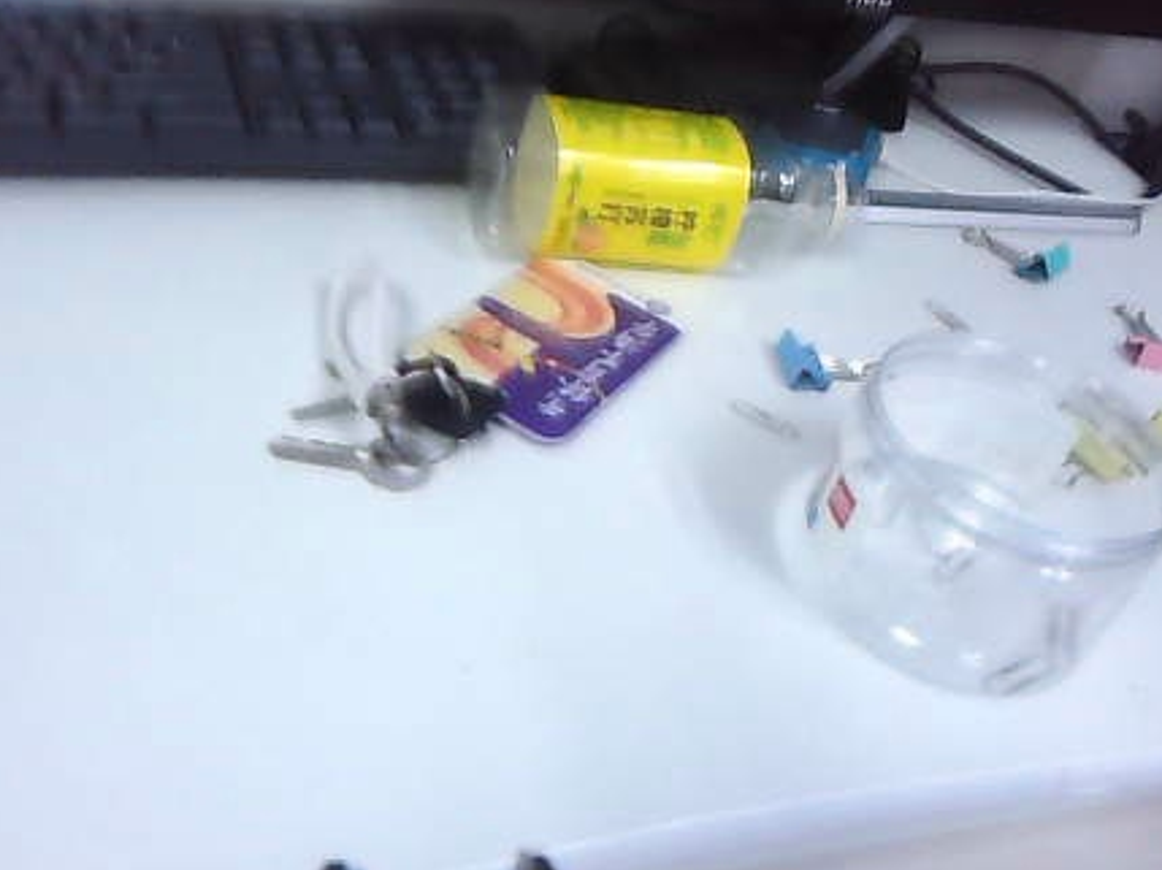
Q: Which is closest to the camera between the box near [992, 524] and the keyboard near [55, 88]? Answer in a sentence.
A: It's the box.
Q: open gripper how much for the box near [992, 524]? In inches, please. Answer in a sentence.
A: It's about 4.0 inches across.
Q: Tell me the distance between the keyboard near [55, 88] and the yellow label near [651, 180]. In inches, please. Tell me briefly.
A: Just about 9.4 inches.
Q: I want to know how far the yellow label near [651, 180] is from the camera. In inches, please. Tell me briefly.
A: 19.2 inches from the camera.
